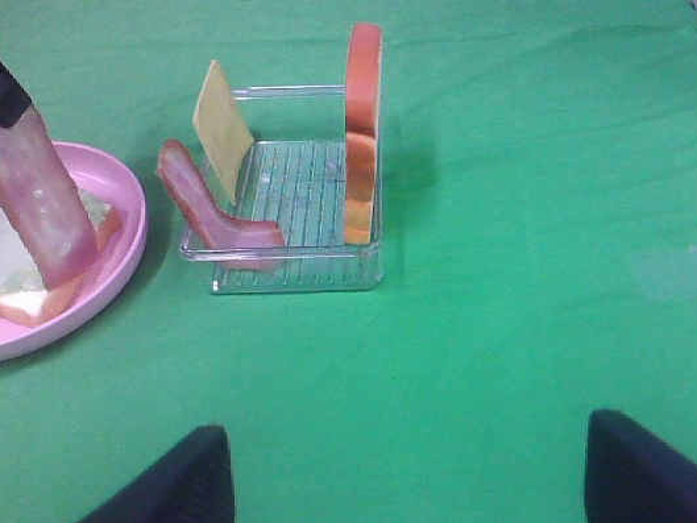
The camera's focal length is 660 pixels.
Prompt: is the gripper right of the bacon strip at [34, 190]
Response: Yes.

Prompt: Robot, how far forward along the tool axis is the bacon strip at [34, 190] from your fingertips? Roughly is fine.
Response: 31 cm.

